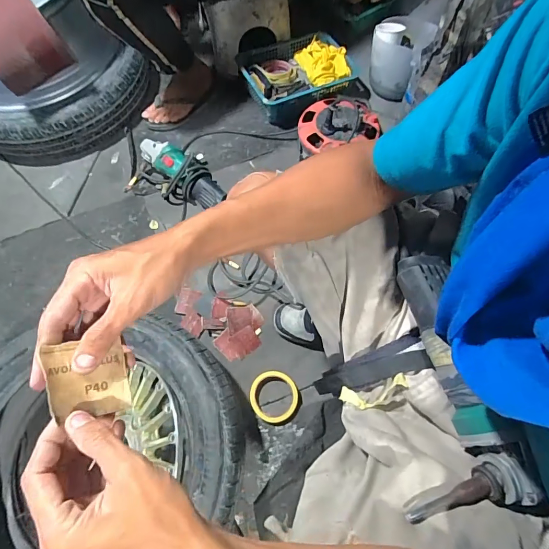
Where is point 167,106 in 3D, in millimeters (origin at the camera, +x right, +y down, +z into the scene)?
(-303, -475, 1022)

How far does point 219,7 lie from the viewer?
3.065 feet

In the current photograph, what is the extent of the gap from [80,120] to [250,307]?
2.161ft

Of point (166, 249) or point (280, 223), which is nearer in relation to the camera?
point (166, 249)

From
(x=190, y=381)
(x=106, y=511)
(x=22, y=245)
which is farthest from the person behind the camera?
(x=22, y=245)

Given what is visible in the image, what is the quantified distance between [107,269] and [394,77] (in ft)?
3.193

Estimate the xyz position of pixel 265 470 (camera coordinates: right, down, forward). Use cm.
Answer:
(-1.8, 37.3, 70.2)

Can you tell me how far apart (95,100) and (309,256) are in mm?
821

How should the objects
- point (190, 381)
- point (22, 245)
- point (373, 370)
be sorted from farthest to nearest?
1. point (22, 245)
2. point (190, 381)
3. point (373, 370)

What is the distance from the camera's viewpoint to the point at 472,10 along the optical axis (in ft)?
1.877

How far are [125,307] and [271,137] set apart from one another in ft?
2.708

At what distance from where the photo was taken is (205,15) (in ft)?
3.482

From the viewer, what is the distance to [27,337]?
0.666 metres

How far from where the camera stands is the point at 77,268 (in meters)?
0.295

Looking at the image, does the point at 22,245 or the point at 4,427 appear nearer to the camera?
the point at 4,427

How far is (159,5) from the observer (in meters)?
0.793

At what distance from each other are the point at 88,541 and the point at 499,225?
0.328 meters

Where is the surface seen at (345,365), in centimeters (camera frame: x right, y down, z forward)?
(9.5, 12.1, 49.0)

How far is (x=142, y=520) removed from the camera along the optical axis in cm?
22.9

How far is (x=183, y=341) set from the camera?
2.153 ft

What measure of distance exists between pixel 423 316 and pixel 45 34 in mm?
945

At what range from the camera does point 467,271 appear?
27.6 centimetres

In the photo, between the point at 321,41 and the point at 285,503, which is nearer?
the point at 285,503
